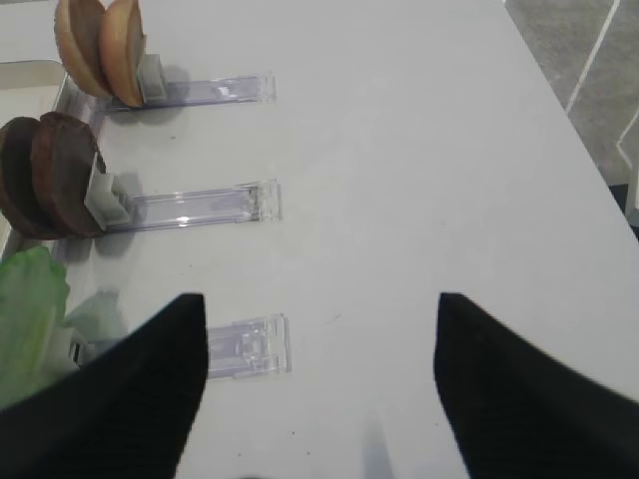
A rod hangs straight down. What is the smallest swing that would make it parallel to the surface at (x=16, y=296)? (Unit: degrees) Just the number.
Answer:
2
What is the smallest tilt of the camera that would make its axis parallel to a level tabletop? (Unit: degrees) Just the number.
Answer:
56
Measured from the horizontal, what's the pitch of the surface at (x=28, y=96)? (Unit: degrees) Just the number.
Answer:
2
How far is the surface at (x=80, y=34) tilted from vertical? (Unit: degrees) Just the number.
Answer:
9
